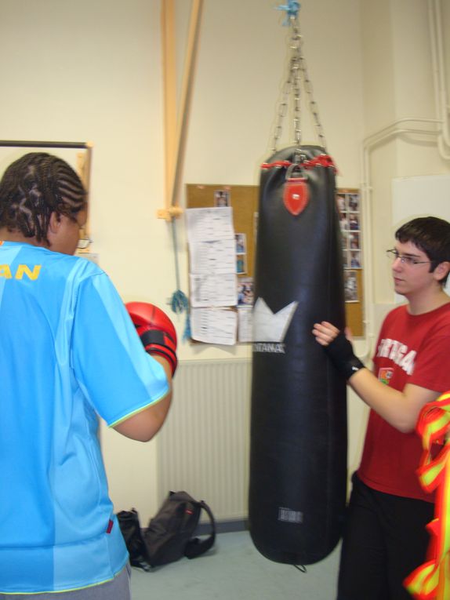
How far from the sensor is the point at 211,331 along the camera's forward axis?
3.02 m

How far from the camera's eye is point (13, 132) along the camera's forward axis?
284 cm

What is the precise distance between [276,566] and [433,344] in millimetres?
1740

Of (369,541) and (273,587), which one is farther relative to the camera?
(273,587)

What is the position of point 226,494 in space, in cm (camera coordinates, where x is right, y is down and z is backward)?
(1, 112, -302)

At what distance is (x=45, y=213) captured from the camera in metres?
0.95

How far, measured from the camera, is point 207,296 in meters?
3.01

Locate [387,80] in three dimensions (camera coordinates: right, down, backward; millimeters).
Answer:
(956, -1290, -3090)

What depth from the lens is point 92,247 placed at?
2.93 m

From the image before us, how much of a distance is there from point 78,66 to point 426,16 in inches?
79.8

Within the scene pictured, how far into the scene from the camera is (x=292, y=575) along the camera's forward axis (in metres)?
2.53

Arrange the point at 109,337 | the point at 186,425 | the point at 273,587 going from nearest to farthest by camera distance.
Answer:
the point at 109,337, the point at 273,587, the point at 186,425

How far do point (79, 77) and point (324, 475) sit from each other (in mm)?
2524

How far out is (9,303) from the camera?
885 millimetres

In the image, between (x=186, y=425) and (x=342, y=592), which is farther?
(x=186, y=425)

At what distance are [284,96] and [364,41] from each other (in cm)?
66

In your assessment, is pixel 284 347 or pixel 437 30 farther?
pixel 437 30

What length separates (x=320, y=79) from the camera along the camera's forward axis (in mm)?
3277

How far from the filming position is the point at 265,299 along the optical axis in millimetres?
1444

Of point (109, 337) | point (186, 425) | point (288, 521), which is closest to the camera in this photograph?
point (109, 337)

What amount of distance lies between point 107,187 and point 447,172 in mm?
1963

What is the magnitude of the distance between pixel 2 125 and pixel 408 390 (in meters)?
2.51

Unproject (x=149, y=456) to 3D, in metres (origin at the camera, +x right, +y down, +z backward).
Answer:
(-0.43, 0.88, -2.96)
